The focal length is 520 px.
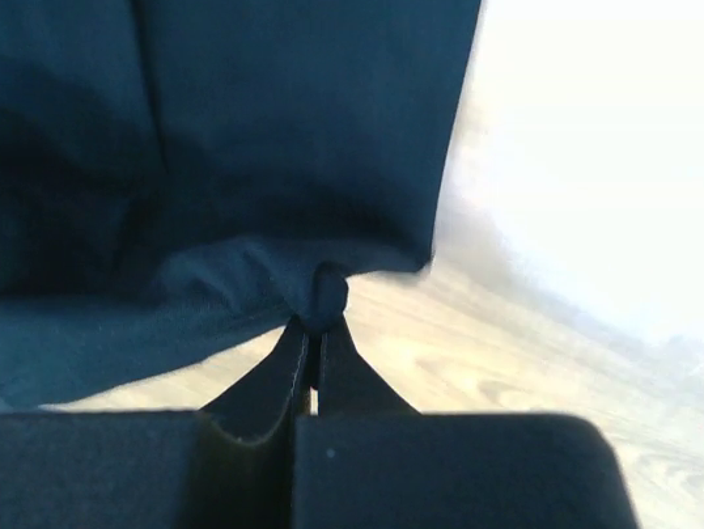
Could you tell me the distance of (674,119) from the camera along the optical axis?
17.3cm

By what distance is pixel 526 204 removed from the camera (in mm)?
200

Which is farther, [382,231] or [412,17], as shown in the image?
[382,231]

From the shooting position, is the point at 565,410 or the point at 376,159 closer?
the point at 376,159

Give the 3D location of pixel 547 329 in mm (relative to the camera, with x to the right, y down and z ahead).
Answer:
(87, 29, 232)

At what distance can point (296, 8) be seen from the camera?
17.2cm

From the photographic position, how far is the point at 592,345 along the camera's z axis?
0.232 metres

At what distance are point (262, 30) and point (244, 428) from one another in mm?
150

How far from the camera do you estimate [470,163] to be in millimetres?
195

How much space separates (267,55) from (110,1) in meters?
0.059

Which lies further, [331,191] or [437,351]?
[437,351]

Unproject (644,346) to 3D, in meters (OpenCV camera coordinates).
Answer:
(0.127, 0.035, 0.226)

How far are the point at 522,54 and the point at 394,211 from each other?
0.071 meters

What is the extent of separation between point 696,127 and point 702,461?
0.176m

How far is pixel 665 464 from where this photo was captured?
0.866 feet

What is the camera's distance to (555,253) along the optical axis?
210 millimetres

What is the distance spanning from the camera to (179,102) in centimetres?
19.6

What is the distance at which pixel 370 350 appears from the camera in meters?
0.260

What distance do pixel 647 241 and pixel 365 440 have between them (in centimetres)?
20.0

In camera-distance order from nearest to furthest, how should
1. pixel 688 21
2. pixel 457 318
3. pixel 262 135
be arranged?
1. pixel 688 21
2. pixel 262 135
3. pixel 457 318

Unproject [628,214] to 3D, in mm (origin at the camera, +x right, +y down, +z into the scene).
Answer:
(103, -19, 194)

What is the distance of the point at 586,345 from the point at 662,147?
0.307 feet

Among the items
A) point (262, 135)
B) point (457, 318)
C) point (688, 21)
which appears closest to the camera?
point (688, 21)
